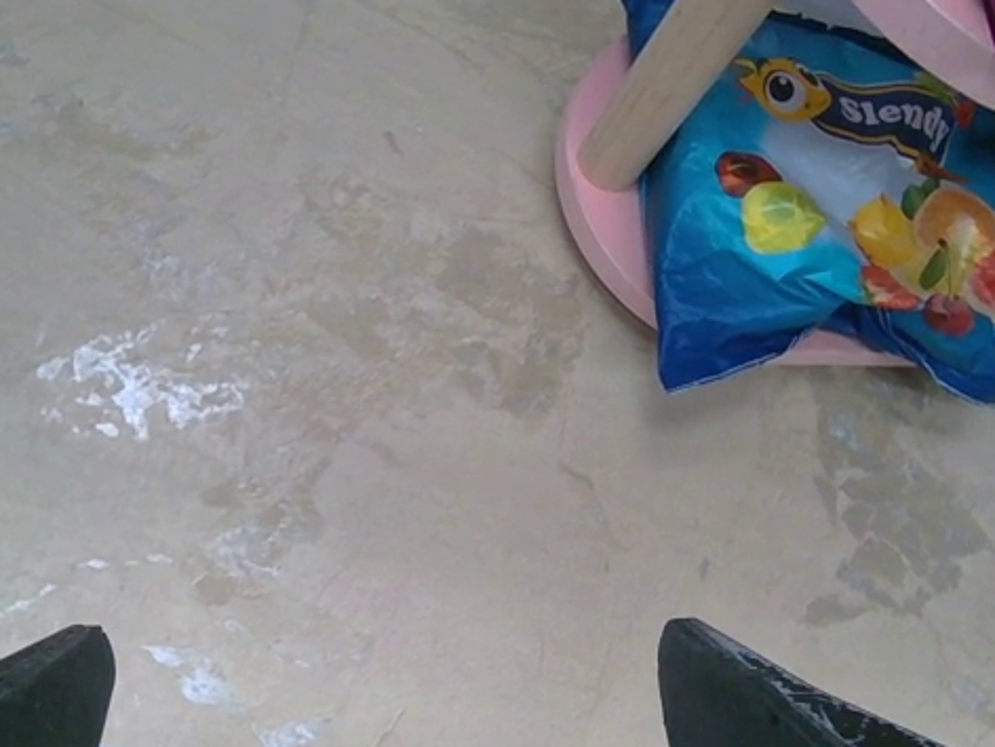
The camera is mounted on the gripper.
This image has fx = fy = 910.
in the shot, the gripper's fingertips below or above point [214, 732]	above
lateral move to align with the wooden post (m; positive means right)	0.094
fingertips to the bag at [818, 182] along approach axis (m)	0.271
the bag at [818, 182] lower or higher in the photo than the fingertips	higher
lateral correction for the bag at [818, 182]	right
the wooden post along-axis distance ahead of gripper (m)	0.271
